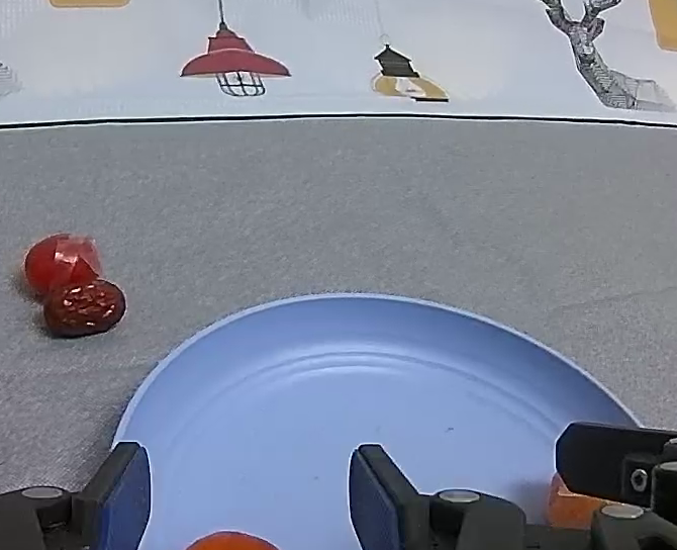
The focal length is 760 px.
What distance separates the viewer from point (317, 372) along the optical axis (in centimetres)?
29.1

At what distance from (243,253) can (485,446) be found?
0.492 feet

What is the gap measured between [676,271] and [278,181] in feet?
0.821

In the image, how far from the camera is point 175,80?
1.622ft

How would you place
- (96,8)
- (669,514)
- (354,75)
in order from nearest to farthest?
(669,514), (96,8), (354,75)

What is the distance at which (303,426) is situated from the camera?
270mm

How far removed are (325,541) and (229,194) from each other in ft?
0.716

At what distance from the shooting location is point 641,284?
413 mm

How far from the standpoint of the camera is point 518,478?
0.271m

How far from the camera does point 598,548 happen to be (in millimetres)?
91

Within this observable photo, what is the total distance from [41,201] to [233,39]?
0.233m

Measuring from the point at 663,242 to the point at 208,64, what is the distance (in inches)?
13.15

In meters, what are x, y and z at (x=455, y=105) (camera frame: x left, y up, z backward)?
(-0.091, 0.129, -0.564)

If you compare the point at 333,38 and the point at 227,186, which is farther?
the point at 333,38

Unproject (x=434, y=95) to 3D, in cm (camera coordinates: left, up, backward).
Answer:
(-7.6, 13.8, -57.2)

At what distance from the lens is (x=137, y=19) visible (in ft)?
1.663

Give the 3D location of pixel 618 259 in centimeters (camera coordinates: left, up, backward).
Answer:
(-16.9, 0.9, -43.2)

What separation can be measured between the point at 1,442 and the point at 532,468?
194 mm

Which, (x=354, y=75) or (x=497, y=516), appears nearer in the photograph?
(x=497, y=516)

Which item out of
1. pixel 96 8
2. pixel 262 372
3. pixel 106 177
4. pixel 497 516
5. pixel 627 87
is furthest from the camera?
pixel 627 87

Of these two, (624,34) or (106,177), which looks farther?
(624,34)

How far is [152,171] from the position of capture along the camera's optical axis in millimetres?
404

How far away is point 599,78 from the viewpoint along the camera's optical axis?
0.680 m
